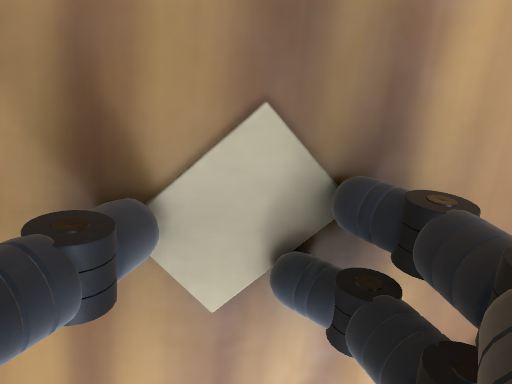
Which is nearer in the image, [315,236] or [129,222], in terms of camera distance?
[129,222]

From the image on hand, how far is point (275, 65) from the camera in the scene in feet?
0.471

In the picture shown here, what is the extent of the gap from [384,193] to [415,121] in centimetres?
3.4

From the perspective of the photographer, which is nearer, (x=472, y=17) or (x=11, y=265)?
(x=11, y=265)

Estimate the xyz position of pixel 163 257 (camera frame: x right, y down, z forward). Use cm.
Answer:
(-3.5, 2.4, 16.2)

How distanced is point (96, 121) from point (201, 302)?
0.078m

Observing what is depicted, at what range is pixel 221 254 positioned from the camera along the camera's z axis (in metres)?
0.163

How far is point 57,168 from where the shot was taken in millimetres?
152

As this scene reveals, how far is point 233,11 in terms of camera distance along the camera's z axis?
0.451 ft

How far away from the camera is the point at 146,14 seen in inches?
5.37

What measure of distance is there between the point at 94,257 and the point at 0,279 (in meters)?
0.024

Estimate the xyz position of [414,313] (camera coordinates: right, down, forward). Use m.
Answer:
(0.046, 0.035, 0.127)

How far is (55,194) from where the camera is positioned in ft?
0.508

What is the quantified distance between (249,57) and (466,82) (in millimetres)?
75

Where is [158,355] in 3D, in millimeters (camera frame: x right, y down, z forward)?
(-41, 68, 181)

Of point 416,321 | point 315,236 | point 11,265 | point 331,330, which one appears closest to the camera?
point 11,265

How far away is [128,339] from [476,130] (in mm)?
156

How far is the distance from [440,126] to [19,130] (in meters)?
0.145

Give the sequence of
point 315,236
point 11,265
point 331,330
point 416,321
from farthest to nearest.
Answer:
point 315,236 → point 331,330 → point 416,321 → point 11,265

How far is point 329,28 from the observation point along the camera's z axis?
14.1 cm

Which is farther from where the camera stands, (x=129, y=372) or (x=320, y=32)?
(x=129, y=372)

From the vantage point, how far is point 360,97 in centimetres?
14.9

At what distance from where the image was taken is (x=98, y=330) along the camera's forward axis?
0.175 meters
